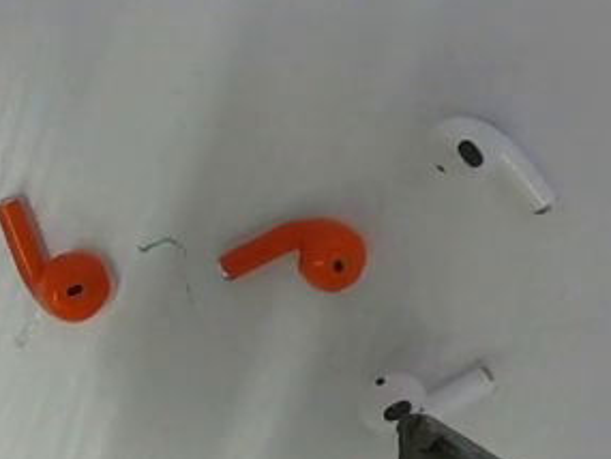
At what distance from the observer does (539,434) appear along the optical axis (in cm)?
20.5

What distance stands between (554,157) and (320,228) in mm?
55

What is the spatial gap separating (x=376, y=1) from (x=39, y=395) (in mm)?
117

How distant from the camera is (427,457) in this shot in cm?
12.9

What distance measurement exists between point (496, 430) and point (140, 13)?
0.415ft

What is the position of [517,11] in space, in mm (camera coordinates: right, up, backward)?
(45, 46, -195)

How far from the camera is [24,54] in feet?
0.600

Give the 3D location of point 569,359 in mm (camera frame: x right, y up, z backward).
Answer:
(62, -31, -204)

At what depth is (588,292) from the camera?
203mm

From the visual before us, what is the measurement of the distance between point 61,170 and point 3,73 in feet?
0.079

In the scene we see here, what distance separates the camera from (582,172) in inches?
7.87

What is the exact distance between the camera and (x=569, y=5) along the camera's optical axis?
0.642 ft

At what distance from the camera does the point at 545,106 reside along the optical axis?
19.7cm

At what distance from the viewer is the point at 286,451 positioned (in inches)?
7.81

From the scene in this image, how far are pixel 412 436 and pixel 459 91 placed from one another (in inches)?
3.35

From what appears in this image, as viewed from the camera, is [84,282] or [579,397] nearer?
[84,282]

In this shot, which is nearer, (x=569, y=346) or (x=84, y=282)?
(x=84, y=282)

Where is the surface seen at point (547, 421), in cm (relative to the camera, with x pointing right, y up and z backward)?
(5.8, -4.6, -20.5)

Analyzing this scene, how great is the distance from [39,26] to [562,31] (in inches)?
4.48

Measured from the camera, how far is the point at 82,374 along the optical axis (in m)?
0.191
